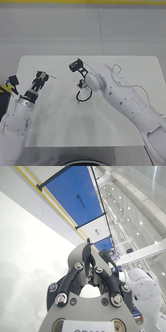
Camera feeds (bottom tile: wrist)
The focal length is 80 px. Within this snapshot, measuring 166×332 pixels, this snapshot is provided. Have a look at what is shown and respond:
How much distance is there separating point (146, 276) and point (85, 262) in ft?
0.875

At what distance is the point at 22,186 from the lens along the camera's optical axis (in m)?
1.073

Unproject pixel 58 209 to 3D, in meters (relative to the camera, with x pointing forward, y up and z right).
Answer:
(1.929, 1.011, -0.613)

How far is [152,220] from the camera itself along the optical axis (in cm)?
355.8

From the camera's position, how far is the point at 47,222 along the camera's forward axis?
136.7cm

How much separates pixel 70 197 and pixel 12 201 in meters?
1.796

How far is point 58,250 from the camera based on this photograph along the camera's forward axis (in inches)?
15.25

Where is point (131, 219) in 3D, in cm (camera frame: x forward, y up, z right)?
(475.4, 199.9, 327.5)

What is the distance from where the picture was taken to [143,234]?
13.806ft

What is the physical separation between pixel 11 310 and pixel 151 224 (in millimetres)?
5473

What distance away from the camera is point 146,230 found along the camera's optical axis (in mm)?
4014

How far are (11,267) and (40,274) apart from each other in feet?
0.274

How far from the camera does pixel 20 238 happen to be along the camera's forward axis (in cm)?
23.5

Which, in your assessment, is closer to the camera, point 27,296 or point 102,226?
point 27,296

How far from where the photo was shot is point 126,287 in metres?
0.066

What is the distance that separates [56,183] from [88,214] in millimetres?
1070

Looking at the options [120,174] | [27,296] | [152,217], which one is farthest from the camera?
[120,174]

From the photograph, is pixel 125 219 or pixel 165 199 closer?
pixel 165 199

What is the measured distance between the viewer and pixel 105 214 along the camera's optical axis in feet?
7.528

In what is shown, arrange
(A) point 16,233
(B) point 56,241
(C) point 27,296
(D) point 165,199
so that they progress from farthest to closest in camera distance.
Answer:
(D) point 165,199 > (B) point 56,241 > (A) point 16,233 > (C) point 27,296

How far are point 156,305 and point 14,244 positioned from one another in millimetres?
485

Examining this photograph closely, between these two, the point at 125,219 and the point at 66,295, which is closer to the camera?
the point at 66,295

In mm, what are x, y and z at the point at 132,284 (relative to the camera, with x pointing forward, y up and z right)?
(243, -124, 173)
